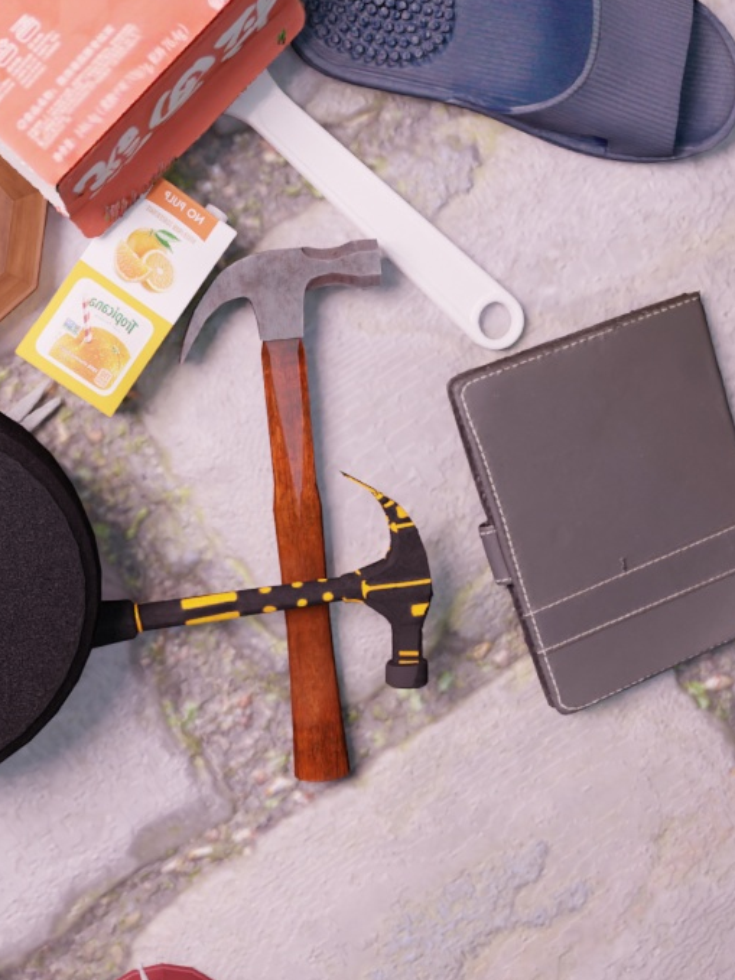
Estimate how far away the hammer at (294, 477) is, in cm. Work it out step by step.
Opposite edges: (342, 244), (304, 781)
True size across the line of sight ≈ 29.9 cm
Apparent size = √((342 − 304)² + (781 − 244)²) = 538 px
Focal length ≈ 1330 px
Depth = focal length × true size / apparent size = 1330 × 29.9 / 538 = 73.9 cm
